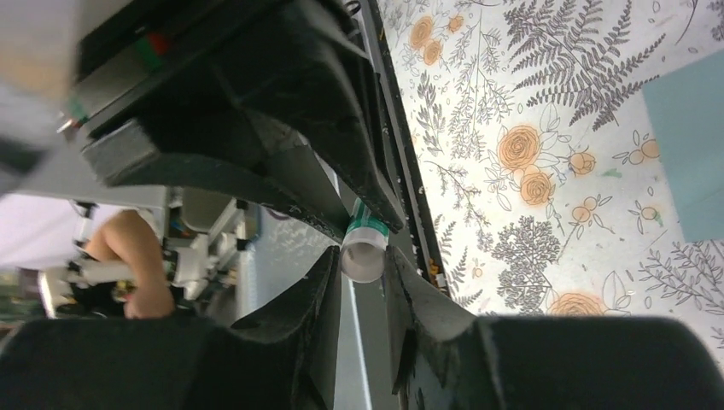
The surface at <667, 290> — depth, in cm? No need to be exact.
About 23 cm.
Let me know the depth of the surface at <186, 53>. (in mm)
About 77 mm.
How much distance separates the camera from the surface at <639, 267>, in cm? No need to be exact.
About 24 cm.
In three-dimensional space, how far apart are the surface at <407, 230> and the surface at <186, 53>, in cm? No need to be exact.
About 36 cm.
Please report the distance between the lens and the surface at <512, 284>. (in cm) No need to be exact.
About 31 cm.
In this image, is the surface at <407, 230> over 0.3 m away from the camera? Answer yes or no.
Yes.
